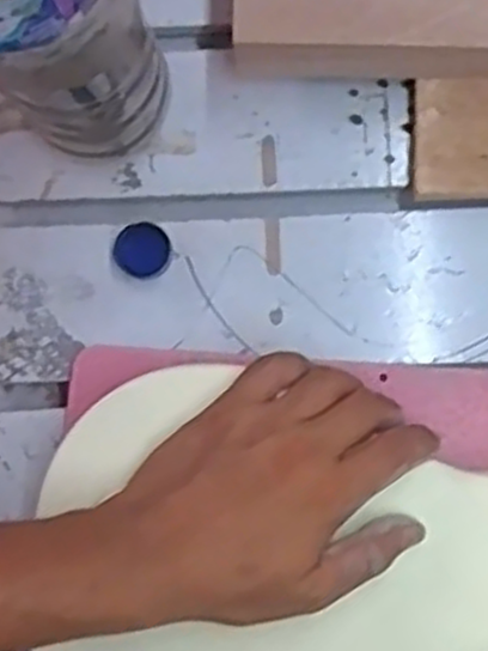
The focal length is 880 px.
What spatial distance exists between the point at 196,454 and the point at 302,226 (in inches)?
6.01

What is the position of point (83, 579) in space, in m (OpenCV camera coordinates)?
(-0.065, 0.103, 0.380)

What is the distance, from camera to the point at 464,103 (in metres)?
0.489

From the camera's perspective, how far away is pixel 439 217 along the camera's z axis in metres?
0.500

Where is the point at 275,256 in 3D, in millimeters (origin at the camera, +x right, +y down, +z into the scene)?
(18, -40, 504)

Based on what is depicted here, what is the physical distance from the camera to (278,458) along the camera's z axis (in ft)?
1.352

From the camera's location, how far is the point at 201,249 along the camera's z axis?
50.6cm

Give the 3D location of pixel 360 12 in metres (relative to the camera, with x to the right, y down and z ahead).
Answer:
(0.061, -0.165, 0.447)

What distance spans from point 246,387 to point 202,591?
94 millimetres

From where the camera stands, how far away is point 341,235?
1.655 feet

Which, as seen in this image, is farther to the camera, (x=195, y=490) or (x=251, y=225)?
(x=251, y=225)

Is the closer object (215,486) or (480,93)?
(215,486)

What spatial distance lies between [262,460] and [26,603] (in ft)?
0.373

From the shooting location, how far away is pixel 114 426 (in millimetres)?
451

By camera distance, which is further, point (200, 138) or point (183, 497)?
point (200, 138)

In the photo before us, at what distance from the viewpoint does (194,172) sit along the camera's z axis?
1.695ft

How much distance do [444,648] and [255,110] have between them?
0.303 meters

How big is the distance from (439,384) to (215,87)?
21.4 centimetres

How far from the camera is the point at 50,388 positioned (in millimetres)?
528

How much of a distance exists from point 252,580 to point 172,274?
180 mm

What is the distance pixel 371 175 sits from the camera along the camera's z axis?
0.508 meters
